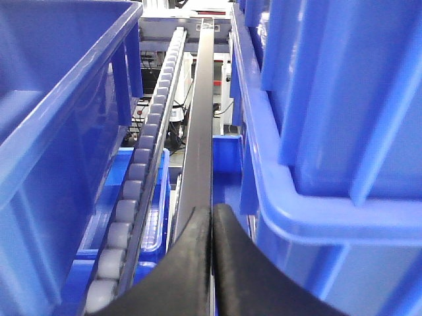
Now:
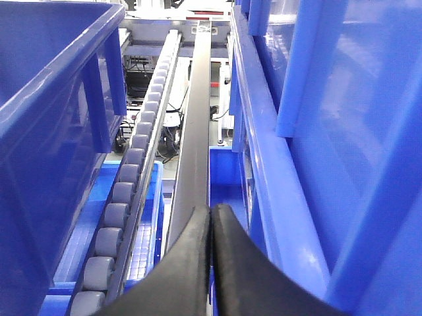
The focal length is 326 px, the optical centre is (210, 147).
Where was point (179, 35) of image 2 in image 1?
[185, 32]
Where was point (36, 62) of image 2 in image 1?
[66, 52]
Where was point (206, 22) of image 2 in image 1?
[209, 19]
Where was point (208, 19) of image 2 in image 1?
[210, 18]
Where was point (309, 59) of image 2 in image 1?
[280, 34]
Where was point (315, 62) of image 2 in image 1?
[284, 36]
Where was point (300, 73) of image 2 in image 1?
[275, 44]
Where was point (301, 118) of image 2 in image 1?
[276, 75]
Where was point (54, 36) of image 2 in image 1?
[82, 29]
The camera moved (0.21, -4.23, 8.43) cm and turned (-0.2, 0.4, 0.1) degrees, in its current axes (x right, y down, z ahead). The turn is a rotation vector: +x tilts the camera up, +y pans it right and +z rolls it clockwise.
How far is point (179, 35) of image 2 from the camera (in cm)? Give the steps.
In image 1: (185, 32)
Lens distortion: small
With the camera's turn undone = (185, 32) rotated by (0.2, -0.4, -0.1) degrees = (182, 31)
Disparity in y = 31 - 35 = -4 px, too small to triangulate
Depth ~ 91.9 cm
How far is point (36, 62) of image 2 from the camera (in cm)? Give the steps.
In image 1: (66, 52)
Lens distortion: small
With the camera's turn undone = (66, 52) rotated by (0.2, -0.4, -0.1) degrees = (63, 51)
Disparity in x = 63 - 36 = 27 px
Pixels from centre = 63 - 210 = -147 px
Depth = (focal length * move right - pixels from centre * move ahead) / disparity = (326 * 0.21 - (-147) * 8.43) / 27 = (68.46 - (-1239.21)) / 27 = 1307.67 / 27 = 48.4 cm
